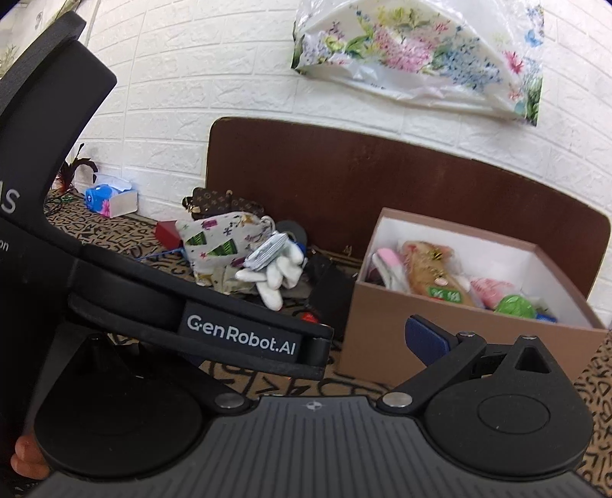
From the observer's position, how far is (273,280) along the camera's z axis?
0.364 metres

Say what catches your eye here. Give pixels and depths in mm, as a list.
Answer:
- tissue box [111, 197]: 572 mm

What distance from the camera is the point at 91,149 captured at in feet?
2.174

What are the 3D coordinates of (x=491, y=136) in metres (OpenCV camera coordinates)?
(0.321, -0.201, 0.416)

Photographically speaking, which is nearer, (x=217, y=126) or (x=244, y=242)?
(x=244, y=242)

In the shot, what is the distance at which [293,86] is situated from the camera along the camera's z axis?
48.1 cm

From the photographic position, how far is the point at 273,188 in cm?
53.5

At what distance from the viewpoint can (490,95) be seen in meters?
0.357

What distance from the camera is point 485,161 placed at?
1.425 ft

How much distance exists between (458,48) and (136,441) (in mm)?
533

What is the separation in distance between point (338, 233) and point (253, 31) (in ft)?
1.496

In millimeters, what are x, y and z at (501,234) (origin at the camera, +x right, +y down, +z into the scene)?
(333, -23, 429)

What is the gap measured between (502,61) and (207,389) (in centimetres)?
52.4

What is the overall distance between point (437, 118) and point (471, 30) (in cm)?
17.9

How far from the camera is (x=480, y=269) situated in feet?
1.473

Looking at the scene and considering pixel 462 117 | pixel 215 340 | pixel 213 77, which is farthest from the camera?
pixel 213 77

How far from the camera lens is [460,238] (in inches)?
17.52
